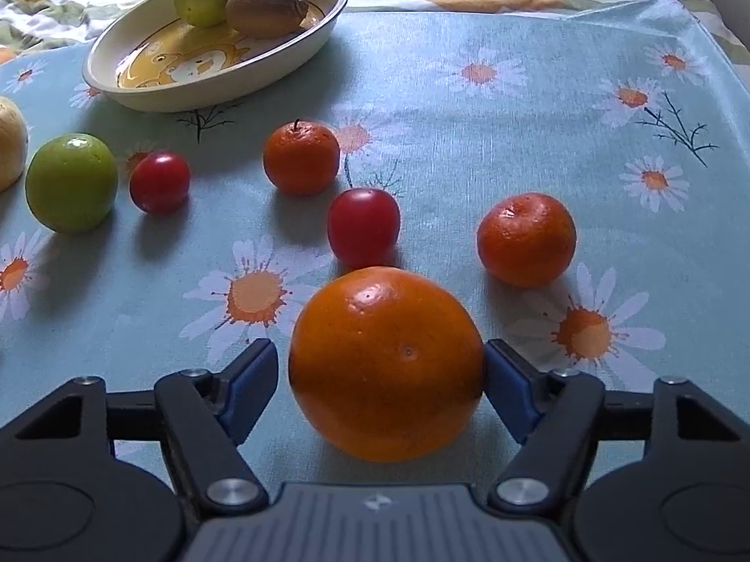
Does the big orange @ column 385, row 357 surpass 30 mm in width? Yes
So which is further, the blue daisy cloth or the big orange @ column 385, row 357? The blue daisy cloth
